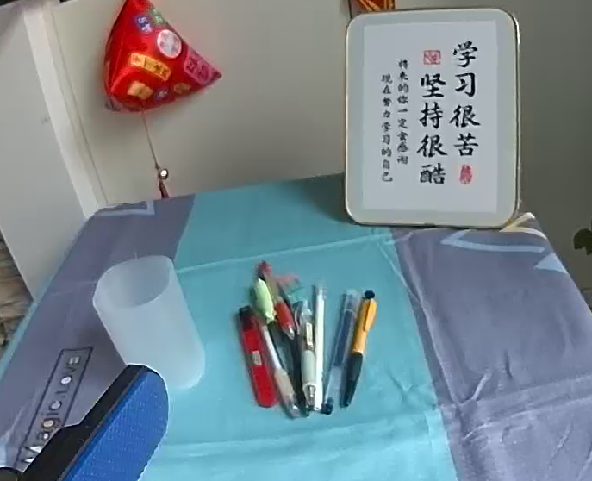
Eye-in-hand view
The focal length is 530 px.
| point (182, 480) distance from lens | 35 centimeters |
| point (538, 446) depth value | 31 centimeters |
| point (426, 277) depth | 49 centimeters |
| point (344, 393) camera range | 39 centimeters |
